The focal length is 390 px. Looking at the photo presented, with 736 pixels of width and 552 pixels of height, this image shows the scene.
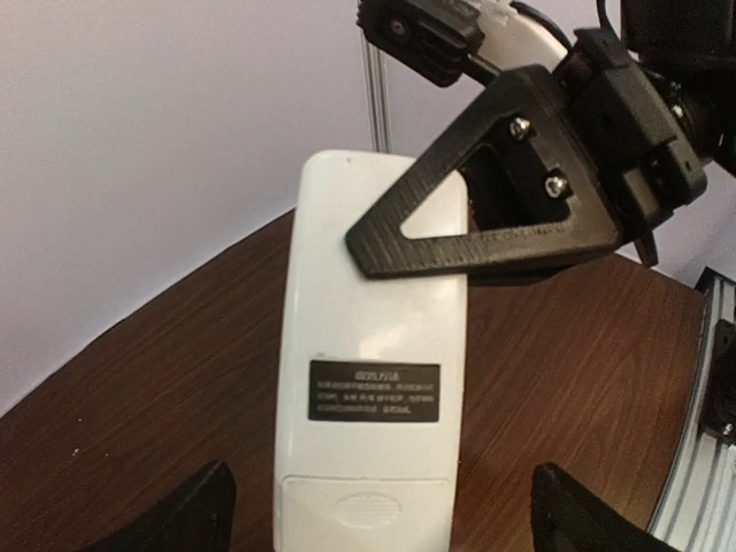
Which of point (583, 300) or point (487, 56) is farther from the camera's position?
point (583, 300)

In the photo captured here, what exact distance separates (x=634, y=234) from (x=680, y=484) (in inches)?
13.98

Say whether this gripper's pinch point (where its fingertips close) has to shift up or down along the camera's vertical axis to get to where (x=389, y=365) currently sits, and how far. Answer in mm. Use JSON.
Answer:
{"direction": "up", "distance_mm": 32}

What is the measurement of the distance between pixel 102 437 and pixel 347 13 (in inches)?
32.44

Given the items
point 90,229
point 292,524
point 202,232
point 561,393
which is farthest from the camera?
point 202,232

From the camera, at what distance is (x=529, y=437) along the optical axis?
0.344 metres

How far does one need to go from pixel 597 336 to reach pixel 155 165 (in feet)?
2.174

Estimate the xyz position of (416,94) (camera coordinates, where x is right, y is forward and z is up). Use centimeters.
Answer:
(7.9, 72.2, 39.4)

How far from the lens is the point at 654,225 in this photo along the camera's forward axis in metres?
0.094

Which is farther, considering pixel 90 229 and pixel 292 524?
pixel 90 229

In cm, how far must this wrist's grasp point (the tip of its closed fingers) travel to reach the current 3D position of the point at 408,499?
1.2

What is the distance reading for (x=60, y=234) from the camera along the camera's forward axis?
1.385ft

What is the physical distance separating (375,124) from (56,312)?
0.726 m

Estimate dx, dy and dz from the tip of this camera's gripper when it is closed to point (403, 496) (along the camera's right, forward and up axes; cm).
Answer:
(0.6, 0.5, -0.6)

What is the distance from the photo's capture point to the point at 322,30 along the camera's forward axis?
2.013ft

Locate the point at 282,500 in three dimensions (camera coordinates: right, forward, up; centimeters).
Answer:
(-2.7, 9.5, -6.0)

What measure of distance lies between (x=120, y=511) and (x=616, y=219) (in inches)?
18.79

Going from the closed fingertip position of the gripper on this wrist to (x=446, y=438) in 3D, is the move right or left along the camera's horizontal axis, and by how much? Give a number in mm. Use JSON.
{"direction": "right", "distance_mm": 18}

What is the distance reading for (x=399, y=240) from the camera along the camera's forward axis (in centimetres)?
10.5

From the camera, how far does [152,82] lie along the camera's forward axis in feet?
1.455

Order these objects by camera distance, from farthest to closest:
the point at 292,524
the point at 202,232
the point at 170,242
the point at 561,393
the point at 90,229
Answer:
the point at 202,232 > the point at 170,242 > the point at 90,229 > the point at 561,393 > the point at 292,524

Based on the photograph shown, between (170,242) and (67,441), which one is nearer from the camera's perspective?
(67,441)

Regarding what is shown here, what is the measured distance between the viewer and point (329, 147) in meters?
0.747

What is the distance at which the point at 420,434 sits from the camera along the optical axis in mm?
102

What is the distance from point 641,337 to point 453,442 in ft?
1.449

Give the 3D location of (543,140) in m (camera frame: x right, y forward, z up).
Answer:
(0.049, 0.102, 0.043)

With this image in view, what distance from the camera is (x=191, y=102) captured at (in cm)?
50.5
